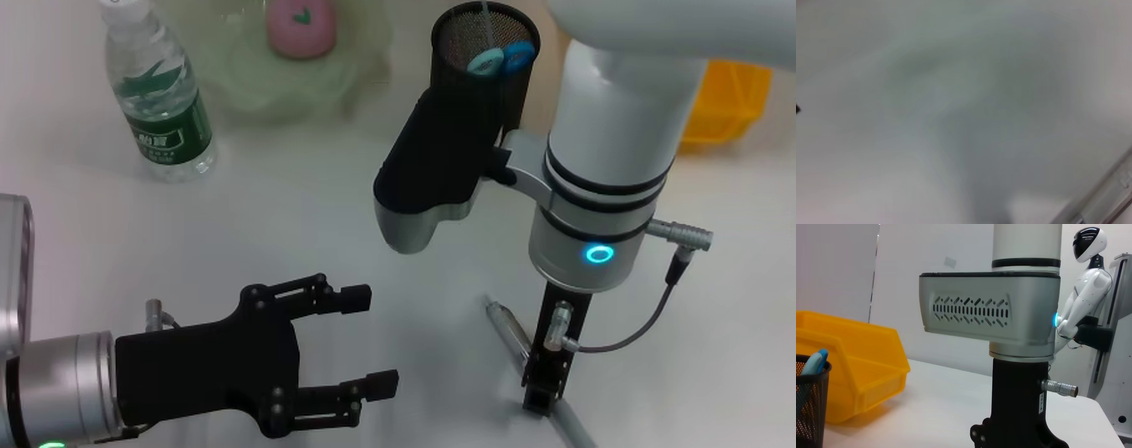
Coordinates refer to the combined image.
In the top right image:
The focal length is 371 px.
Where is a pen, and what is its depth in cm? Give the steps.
Position in the image: (1118, 184)
Endpoints: (1104, 176), (1130, 203)
Size in the image = sqrt((1130 - 1104)**2 + (203 - 176)**2) = 37 px
True size ~ 1.8 cm
Depth = focal length * true size / size in the image = 371 * 1.8 / 37 = 18.0 cm
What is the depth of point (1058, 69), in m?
0.18
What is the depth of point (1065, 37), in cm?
17.8
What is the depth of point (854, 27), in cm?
18.7
